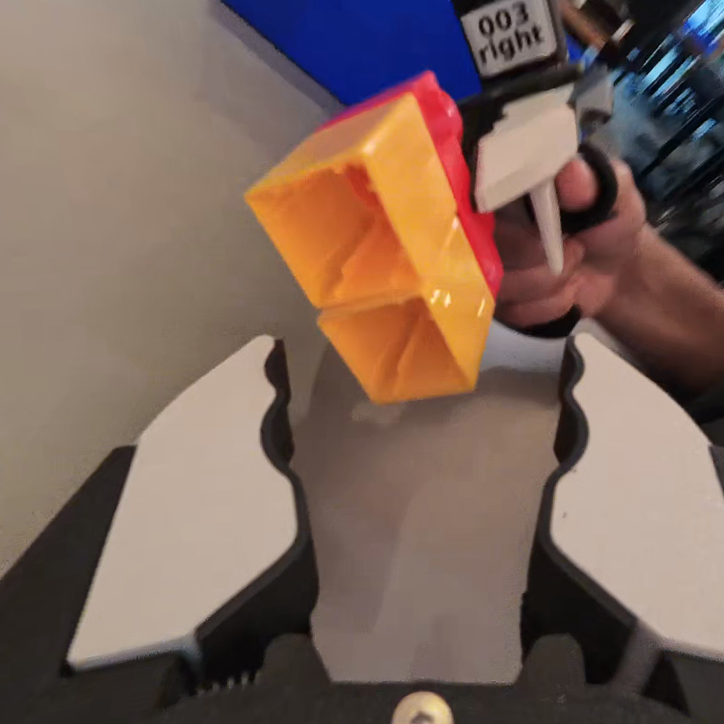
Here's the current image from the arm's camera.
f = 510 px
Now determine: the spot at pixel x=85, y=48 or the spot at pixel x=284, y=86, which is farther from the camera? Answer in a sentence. Between the spot at pixel x=85, y=48 and the spot at pixel x=284, y=86, the greater distance from the camera belongs to the spot at pixel x=284, y=86.
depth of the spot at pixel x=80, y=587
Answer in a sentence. In this image, the depth of the spot at pixel x=80, y=587 is roughly 71 mm.
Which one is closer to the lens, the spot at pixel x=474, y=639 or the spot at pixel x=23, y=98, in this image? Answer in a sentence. Weighing the spot at pixel x=474, y=639 against the spot at pixel x=23, y=98 for camera distance, the nearer is the spot at pixel x=474, y=639.
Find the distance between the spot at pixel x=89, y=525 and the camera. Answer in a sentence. Seen from the camera, the spot at pixel x=89, y=525 lies at a depth of 80 mm.
